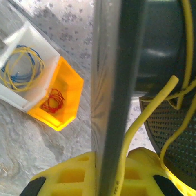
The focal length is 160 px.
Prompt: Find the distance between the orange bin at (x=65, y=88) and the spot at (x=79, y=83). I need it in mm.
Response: Around 59 mm.

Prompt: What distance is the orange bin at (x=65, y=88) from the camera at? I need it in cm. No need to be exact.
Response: Around 55 cm.

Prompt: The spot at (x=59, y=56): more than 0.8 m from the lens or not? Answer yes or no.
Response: No.

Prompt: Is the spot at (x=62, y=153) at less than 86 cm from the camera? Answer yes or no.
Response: Yes.

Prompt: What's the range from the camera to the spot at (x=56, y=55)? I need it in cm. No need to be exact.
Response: Around 44 cm.

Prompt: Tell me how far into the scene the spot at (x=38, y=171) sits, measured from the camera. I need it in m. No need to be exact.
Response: Around 0.42 m.

